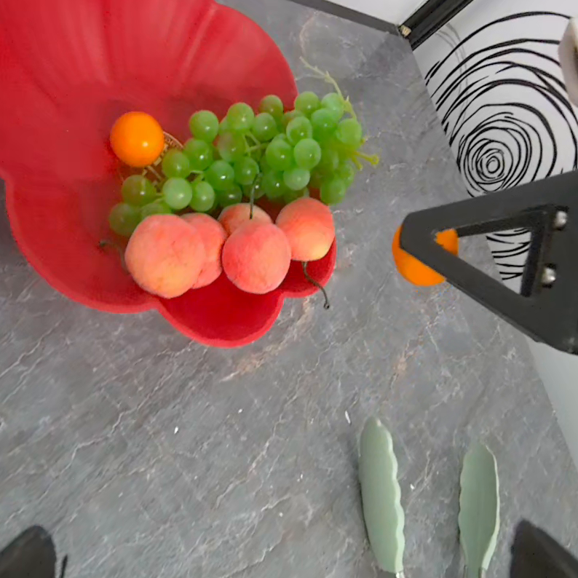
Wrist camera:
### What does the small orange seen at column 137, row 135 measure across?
Looks like 3.3cm.

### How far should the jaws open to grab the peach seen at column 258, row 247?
Somewhere near 4.1cm.

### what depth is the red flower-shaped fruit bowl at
Depth: 32.5cm.

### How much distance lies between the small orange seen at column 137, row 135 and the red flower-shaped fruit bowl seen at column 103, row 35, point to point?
It's about 7.7cm.

